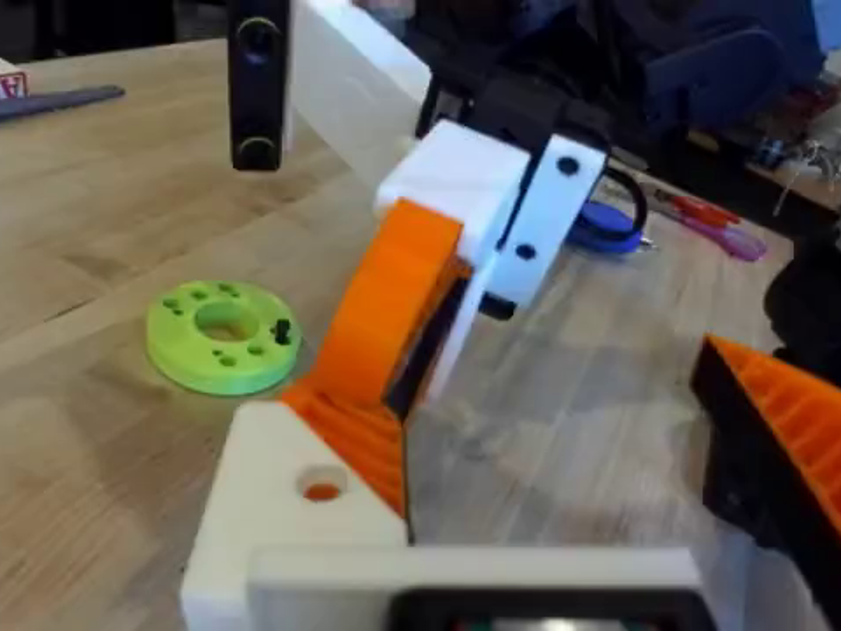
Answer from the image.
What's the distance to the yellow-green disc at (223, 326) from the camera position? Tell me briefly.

Measured from the camera, the yellow-green disc at (223, 326) is 40.5 cm away.

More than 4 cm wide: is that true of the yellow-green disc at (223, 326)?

yes

